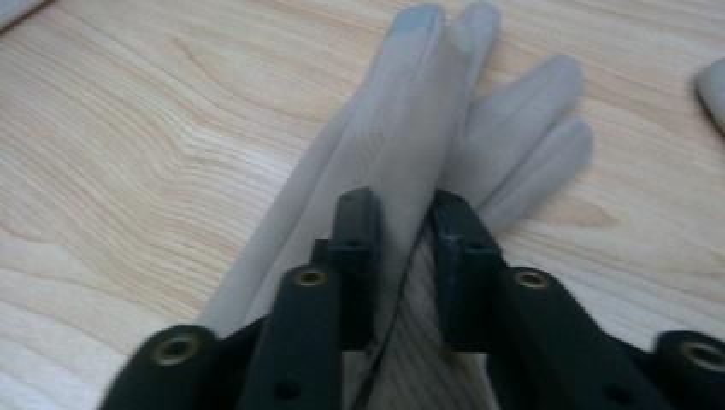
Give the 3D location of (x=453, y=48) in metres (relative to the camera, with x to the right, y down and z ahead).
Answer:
(0.035, -0.059, 0.140)

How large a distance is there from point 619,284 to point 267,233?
0.341ft

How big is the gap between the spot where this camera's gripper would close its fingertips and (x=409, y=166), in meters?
0.020

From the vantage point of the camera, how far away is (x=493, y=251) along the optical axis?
7.3 centimetres

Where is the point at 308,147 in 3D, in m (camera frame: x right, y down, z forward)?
(-0.018, -0.020, 0.128)

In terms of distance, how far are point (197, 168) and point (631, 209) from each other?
0.490ft

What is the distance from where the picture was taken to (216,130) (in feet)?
0.465

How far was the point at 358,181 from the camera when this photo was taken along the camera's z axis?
0.352 feet

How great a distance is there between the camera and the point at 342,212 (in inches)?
3.41

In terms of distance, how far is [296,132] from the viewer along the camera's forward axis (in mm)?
140

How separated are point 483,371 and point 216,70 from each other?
150 mm

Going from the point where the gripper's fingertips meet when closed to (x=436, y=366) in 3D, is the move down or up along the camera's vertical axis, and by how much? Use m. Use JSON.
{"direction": "down", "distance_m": 0.028}

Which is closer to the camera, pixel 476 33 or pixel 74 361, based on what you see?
pixel 74 361

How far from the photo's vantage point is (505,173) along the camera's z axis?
0.106 metres

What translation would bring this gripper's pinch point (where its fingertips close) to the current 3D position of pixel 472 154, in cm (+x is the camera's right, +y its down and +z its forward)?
(2.5, -2.2, 0.0)

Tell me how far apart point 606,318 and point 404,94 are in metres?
0.092

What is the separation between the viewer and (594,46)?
6.30 inches

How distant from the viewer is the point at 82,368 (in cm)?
10.2

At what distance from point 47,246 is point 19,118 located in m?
0.064

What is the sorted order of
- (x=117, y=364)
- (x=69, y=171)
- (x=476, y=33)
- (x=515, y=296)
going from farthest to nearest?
(x=476, y=33) > (x=69, y=171) > (x=117, y=364) > (x=515, y=296)

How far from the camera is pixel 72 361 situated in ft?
0.337

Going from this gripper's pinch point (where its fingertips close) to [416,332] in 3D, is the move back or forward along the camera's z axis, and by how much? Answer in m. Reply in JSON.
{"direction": "back", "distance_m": 0.029}

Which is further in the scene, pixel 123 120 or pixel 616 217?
pixel 123 120

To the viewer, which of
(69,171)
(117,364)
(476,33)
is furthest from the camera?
(476,33)

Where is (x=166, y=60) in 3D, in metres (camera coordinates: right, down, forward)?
(-0.085, -0.063, 0.161)

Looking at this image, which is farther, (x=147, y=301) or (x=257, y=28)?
(x=257, y=28)

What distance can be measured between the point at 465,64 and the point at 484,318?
0.095 m
